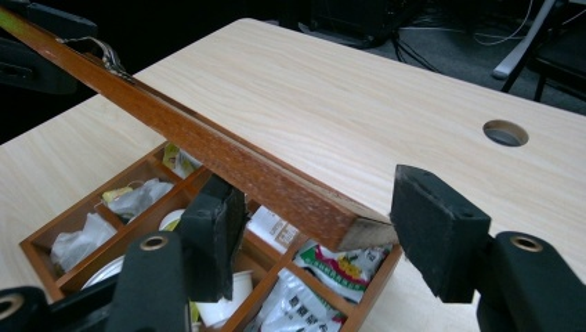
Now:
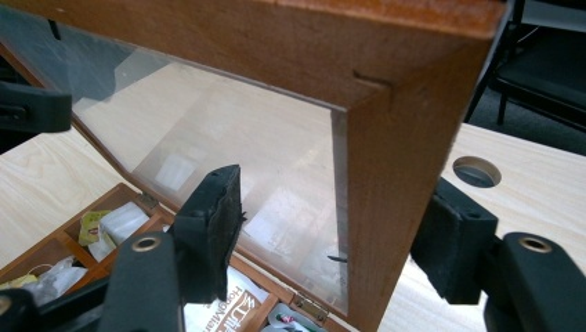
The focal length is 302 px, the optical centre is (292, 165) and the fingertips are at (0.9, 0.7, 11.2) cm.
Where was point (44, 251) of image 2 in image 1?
[138, 170]
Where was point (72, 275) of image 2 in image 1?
[163, 188]
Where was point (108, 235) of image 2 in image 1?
[188, 161]
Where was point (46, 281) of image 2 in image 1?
[144, 190]
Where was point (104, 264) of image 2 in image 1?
[187, 181]
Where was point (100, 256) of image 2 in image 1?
[183, 176]
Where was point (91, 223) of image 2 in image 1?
[171, 153]
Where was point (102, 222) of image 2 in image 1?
[181, 152]
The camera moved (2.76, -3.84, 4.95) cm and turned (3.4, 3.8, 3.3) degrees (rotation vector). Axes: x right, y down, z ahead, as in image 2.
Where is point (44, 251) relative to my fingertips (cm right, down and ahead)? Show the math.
In image 1: (138, 170)
Lens distortion: small
Corrected for the turn = (138, 170) rotated by (-3.4, -3.8, -3.3) degrees = (112, 198)
Disparity in x = 112 - 44 = 68 px
Pixels from centre = 112 - 292 = -180 px
Depth = (focal length * move right - pixels from centre * move ahead) / disparity = (302 * 2.76 - (-180) * 4.95) / 68 = (833.52 - (-891)) / 68 = 1724.52 / 68 = 25.4 cm
Right of the camera ~ -21.1 cm
Down from the camera ~ 7.3 cm
From the fingertips = (right, down, depth) - fingertips = (-21.1, 7.3, 25.4) - (0.9, 0.7, 11.2) = (-22.0, 6.6, 14.2) cm
Would closing now pinch that exact spot? no
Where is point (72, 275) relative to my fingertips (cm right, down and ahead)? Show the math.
In image 1: (163, 188)
Lens distortion: small
Corrected for the turn = (163, 188) rotated by (-3.4, -3.8, -3.3) degrees = (140, 215)
Disparity in x = 140 - 72 = 68 px
Pixels from centre = 140 - 292 = -152 px
Depth = (focal length * move right - pixels from centre * move ahead) / disparity = (302 * 2.76 - (-152) * 4.95) / 68 = (833.52 - (-752.4)) / 68 = 1585.92 / 68 = 23.3 cm
Right of the camera ~ -17.2 cm
Down from the camera ~ 8.7 cm
From the fingertips = (right, down, depth) - fingertips = (-17.2, 8.7, 23.3) - (0.9, 0.7, 11.2) = (-18.1, 8.0, 12.1) cm
Would closing now pinch that exact spot? no
